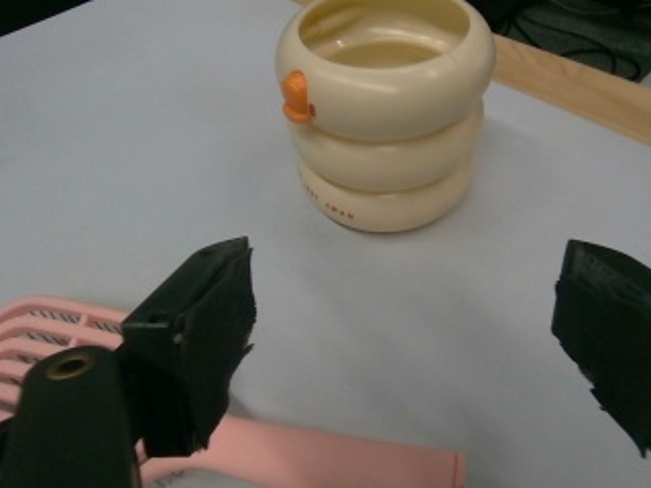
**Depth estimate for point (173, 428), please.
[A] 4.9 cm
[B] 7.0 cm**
[B]

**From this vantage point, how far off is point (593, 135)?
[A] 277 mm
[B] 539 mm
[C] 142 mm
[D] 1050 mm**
[A]

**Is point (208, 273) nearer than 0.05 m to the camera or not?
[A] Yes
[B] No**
[B]

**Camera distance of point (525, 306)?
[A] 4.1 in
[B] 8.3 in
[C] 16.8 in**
[B]

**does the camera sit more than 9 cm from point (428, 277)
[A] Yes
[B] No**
[A]

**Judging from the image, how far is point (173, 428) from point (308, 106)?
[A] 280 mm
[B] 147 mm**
[B]

